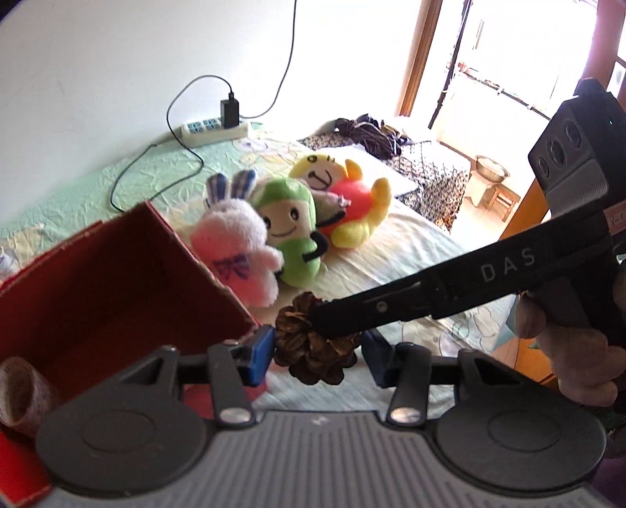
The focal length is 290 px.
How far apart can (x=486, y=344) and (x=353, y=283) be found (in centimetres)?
20.4

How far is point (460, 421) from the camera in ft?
0.18

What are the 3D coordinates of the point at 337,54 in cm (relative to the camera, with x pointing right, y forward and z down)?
(5.0, 81.9, -71.2)

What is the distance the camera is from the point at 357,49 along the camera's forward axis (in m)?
0.86

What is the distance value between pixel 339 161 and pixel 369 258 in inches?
6.18

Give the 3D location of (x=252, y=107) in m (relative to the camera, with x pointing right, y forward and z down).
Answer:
(-0.199, 0.733, -0.440)

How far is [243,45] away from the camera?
57.5 centimetres

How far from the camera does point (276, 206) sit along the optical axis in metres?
0.32

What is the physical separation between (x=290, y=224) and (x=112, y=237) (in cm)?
19.3

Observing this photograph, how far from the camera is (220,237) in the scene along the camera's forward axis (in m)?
0.27

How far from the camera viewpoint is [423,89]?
128.6cm

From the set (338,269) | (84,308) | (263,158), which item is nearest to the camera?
(84,308)

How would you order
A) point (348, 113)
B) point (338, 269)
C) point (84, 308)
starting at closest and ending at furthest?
point (84, 308)
point (338, 269)
point (348, 113)

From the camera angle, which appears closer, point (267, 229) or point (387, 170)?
point (267, 229)

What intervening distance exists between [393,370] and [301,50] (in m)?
0.92

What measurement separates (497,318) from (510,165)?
2.33m

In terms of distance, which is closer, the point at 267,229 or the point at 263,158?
the point at 267,229

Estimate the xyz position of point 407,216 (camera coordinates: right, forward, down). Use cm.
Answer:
(15.6, 51.5, -8.3)

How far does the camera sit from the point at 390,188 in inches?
15.65

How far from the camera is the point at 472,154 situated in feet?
7.28

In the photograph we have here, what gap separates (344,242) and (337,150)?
0.61 meters

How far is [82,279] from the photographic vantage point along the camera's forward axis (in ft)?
0.72

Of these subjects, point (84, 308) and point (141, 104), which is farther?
point (141, 104)
